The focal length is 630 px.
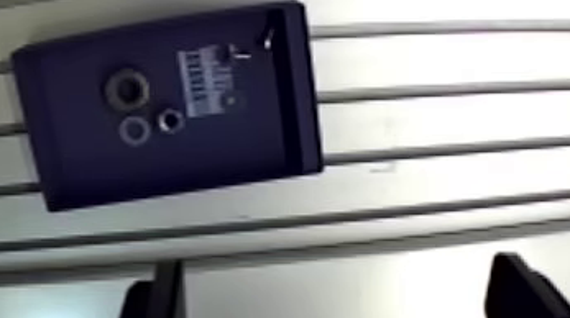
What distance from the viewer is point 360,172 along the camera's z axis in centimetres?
50.1

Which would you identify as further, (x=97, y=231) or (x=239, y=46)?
(x=97, y=231)

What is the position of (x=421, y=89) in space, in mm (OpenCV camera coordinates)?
(108, -55, 489)

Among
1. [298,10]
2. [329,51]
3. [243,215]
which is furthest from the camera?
[243,215]

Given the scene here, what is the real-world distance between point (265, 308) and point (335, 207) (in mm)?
105

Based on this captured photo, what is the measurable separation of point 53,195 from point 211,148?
125 mm

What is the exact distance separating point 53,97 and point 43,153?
0.140ft

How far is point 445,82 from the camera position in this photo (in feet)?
1.589

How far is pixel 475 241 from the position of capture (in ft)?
1.723

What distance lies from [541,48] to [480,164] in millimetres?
111

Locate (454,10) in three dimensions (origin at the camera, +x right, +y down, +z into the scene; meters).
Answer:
(0.132, -0.115, 0.467)

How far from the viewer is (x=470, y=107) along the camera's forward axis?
0.494 meters

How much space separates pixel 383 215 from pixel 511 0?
0.677 feet

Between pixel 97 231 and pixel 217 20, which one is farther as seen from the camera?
pixel 97 231

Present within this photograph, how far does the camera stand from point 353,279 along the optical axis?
522 millimetres

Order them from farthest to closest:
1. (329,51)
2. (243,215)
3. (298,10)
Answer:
(243,215) > (329,51) > (298,10)

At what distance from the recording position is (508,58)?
484 millimetres

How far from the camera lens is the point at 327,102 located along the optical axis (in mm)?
482

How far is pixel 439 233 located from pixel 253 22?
0.780ft

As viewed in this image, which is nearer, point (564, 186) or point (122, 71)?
point (122, 71)

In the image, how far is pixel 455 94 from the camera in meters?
0.491

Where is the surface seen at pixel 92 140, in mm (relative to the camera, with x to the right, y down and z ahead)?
(-145, -15, 463)

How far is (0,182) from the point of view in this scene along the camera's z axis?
18.50 inches
